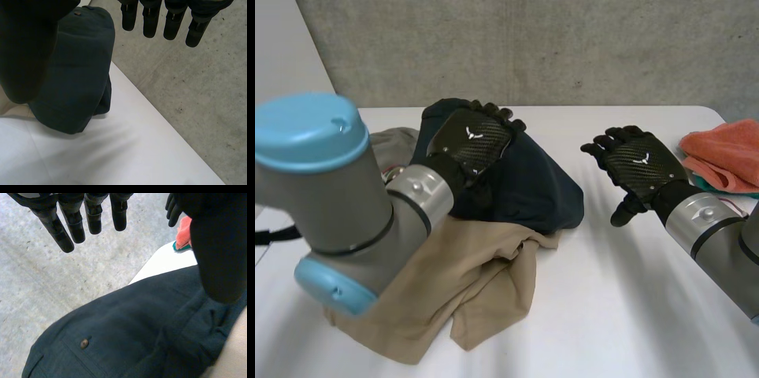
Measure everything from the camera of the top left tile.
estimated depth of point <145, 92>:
0.706 meters
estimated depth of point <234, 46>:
0.531 meters
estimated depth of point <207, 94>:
0.574 meters
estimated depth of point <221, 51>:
0.553 meters
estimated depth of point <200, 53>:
0.588 meters
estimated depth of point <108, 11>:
0.825 meters
